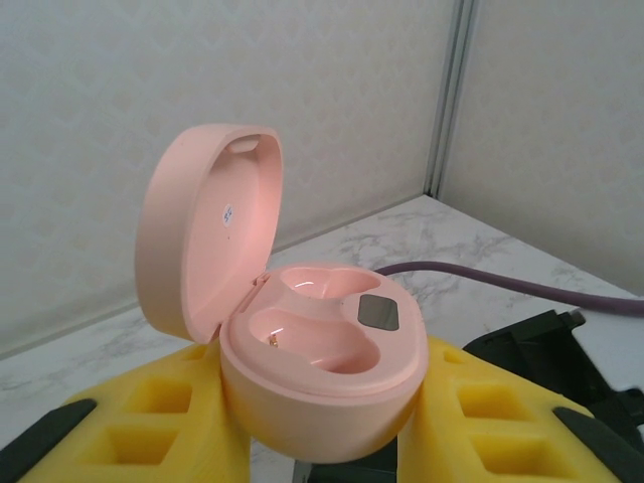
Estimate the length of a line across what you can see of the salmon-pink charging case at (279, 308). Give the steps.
Physical size ≈ 5.8 cm
Endpoints: (159, 164), (390, 440)
Size in the image = √((390 - 159)² + (440 - 164)²) = 360 px
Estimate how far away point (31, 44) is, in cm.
41.2
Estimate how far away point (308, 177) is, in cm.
73.9
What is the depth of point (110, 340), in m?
0.55
